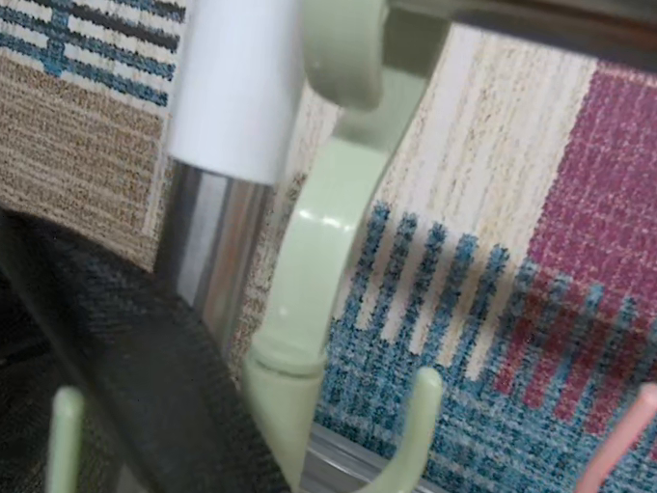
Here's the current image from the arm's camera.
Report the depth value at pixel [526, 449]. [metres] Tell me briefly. The depth of pixel [526, 449] is 0.310 m.
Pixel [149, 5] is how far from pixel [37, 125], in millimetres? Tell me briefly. Measured point to point, pixel [37, 125] and pixel [149, 5] are 99 mm apart.
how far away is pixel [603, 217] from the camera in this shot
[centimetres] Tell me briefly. From where the picture was taken, pixel [603, 217] is about 28.7 cm away.
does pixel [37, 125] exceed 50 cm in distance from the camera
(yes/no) No
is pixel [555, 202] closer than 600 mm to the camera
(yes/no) Yes
